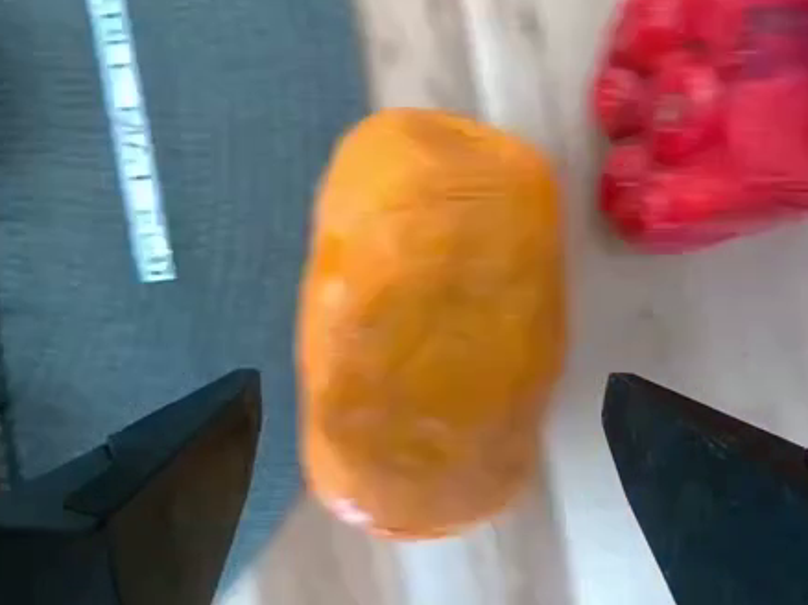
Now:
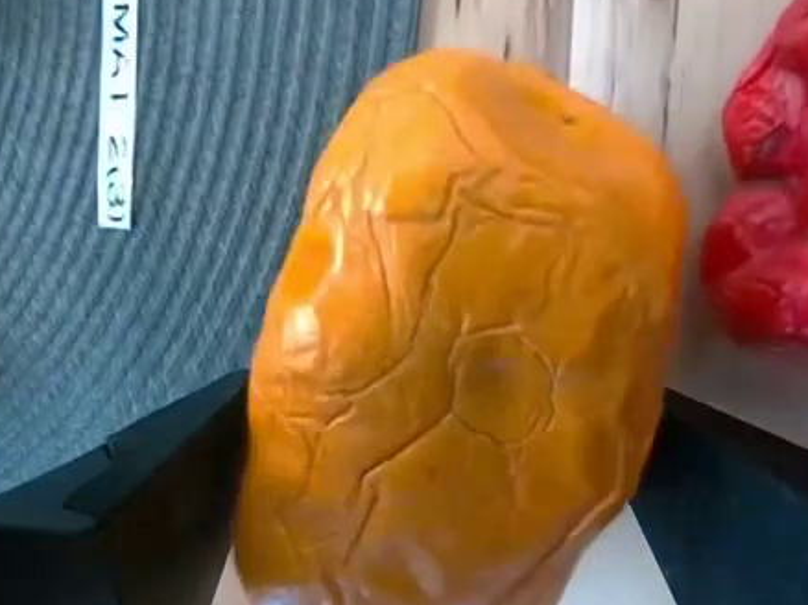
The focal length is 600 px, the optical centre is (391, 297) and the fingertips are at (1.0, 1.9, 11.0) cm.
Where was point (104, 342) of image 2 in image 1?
[167, 373]
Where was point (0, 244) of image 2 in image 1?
[60, 318]
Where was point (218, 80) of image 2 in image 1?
[221, 149]
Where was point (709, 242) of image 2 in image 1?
[600, 185]
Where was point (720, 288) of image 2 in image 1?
[612, 213]
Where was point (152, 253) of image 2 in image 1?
[193, 293]
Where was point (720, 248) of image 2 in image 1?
[607, 187]
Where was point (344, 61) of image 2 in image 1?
[315, 120]
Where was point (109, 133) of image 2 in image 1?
[137, 208]
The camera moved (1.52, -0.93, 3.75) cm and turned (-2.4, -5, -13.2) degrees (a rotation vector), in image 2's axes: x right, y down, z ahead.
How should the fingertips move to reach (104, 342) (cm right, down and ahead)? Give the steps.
Match in image 1: (167, 373)
Lens distortion: small
Corrected for the turn = (167, 373) rotated by (2.4, 5, 13.2) degrees = (217, 300)
Shift in x = 217 − 104 = 113 px
Pixels from centre = 217 − 391 = -174 px
Depth = (focal length × move right − pixels from centre × move ahead) ÷ shift = (600 × 1.52 − (-174) × 3.75) ÷ 113 = (912 − (-652.5)) ÷ 113 = 1564.5 ÷ 113 = 13.8 cm
Right of the camera = (x − centre x) × depth ÷ focal length = (104 − 391) × 13.8 ÷ 600 = -6.6 cm
Down from the camera = (y − centre y) × depth ÷ focal length = (342 − 297) × 13.8 ÷ 600 = 1.0 cm
Offset = (right, down, depth) − fingertips = (-6.6, 1.0, 13.8) − (1.0, 1.9, 11.0) = (-7.6, -0.9, 2.8) cm
Is that point where the fingertips would close? no
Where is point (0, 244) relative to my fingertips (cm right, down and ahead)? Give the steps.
Match in image 1: (60, 318)
Lens distortion: small
Corrected for the turn = (60, 318) rotated by (2.4, 5, 13.2) degrees = (131, 226)
Shift in x = 131 − 0 = 131 px
Pixels from centre = 131 − 391 = -260 px
Depth = (focal length × move right − pixels from centre × move ahead) ÷ shift = (600 × 1.52 − (-260) × 3.75) ÷ 131 = (912 − (-975)) ÷ 131 = 1887 ÷ 131 = 14.4 cm
Right of the camera = (x − centre x) × depth ÷ focal length = (0 − 391) × 14.4 ÷ 600 = -9.4 cm
Down from the camera = (y − centre y) × depth ÷ focal length = (244 − 297) × 14.4 ÷ 600 = -1.3 cm
Offset = (right, down, depth) − fingertips = (-9.4, -1.3, 14.4) − (1.0, 1.9, 11.0) = (-10.4, -3.2, 3.4) cm
Is that point where the fingertips would close? no
